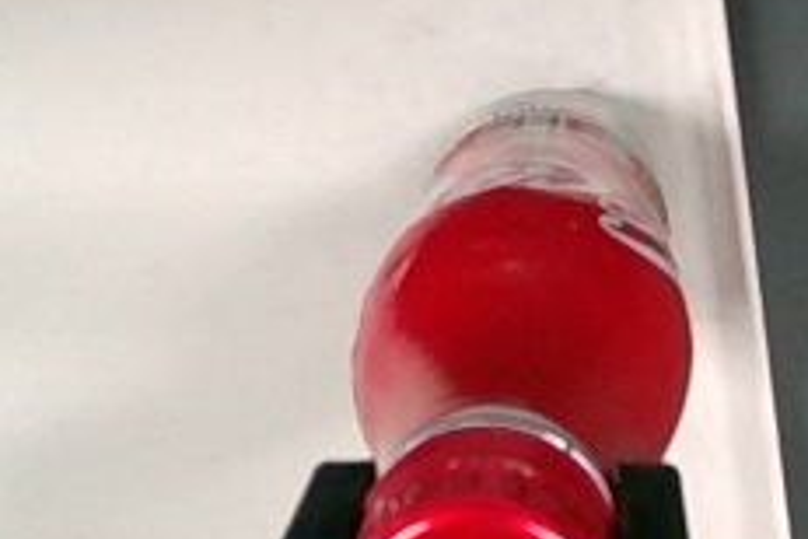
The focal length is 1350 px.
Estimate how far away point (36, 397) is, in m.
0.33
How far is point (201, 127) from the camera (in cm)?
32.0
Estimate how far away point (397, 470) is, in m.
0.14
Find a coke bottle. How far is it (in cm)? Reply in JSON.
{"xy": [526, 337], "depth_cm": 17.3}
